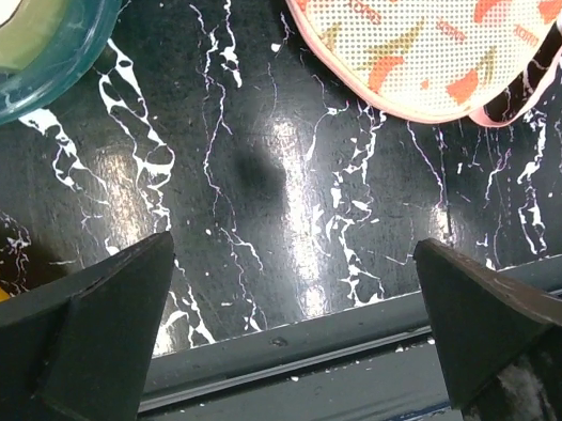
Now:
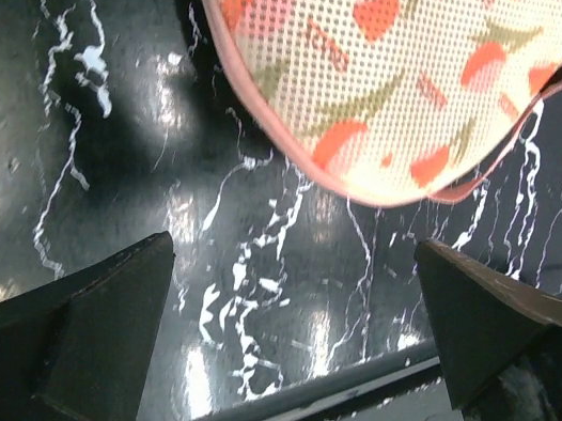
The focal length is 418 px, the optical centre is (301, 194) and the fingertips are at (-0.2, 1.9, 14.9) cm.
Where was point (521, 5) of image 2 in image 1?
out of view
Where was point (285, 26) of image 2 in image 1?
[335, 2]
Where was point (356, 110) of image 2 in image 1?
[393, 49]
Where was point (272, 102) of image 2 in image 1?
[335, 51]
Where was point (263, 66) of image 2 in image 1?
[325, 29]
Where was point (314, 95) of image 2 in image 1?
[361, 42]
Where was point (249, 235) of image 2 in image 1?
[339, 165]
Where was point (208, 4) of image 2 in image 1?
[290, 2]
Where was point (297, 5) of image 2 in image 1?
out of view
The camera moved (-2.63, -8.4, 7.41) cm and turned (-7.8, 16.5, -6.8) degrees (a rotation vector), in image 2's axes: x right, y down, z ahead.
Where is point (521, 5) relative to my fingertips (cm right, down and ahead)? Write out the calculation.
Same point in image 1: out of view, so can't triangulate
Estimated depth ≈ 19.2 cm
Right of the camera ≈ 10.2 cm
Down from the camera ≈ -8.8 cm
From the fingertips = (right, down, depth) - fingertips = (10.2, -8.8, 19.2) - (-0.2, 1.9, 14.9) = (10.4, -10.7, 4.3) cm
Between the fingers? no
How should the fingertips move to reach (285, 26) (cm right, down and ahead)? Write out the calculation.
Same point in image 1: (335, 2)
Lens distortion: small
With the camera's turn undone = (335, 2) rotated by (7.8, -16.5, 6.8) degrees = (240, -76)
Parallax in y = -76 - 26 = -102 px
Pixels from centre = -76 - 194 = -270 px
Depth = (focal length × move down - pixels from centre × move ahead) / parallax = (418 × (-8.4) - (-270) × 7.41) / (-102) = (-3511.2 - (-2000.7)) / (-102) = -1510.5 / (-102) = 14.8 cm
Right of the camera = (x - centre x) × depth / focal length = (285 - 301) × 14.8 / 418 = -0.6 cm
Down from the camera = (y - centre y) × depth / focal length = (26 - 194) × 14.8 / 418 = -5.9 cm
From the fingertips = (right, down, depth) - fingertips = (-0.6, -5.9, 14.8) - (-0.2, 1.9, 14.9) = (-0.4, -7.8, -0.1) cm
Between the fingers? no
